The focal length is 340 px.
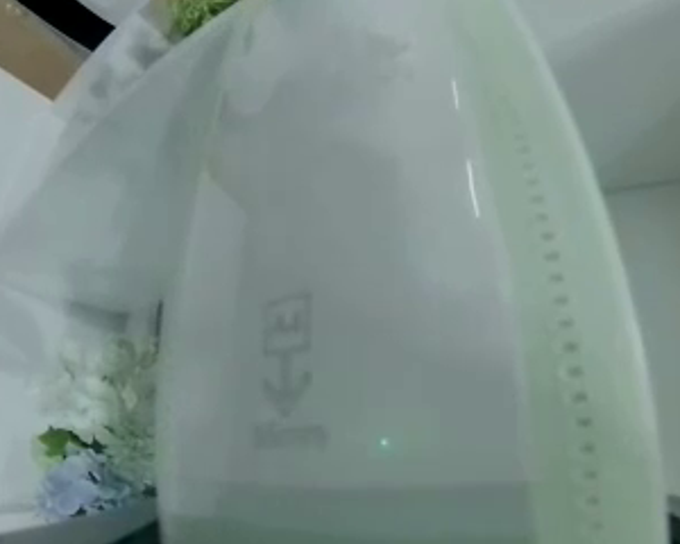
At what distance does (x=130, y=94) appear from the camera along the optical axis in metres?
0.182

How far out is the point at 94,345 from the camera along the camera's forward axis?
463 millimetres

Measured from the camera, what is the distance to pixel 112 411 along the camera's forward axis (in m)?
0.241

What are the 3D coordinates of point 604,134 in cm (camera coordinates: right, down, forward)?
(17.4, -10.2, 18.8)

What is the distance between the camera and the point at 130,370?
278 millimetres

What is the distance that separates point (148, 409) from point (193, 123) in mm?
226

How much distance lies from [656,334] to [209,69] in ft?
1.109

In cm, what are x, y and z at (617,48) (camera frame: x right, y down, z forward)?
(13.8, -12.6, 13.1)

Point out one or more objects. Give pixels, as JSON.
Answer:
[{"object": "pale green translucent flat box", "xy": [404, 323]}]

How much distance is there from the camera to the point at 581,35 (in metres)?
0.132

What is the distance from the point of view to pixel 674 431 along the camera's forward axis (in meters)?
0.155

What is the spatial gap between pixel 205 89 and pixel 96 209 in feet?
0.548

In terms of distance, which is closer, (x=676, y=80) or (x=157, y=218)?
(x=676, y=80)

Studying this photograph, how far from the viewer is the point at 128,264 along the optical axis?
0.366m

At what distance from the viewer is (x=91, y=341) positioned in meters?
0.462

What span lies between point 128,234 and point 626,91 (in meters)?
0.404
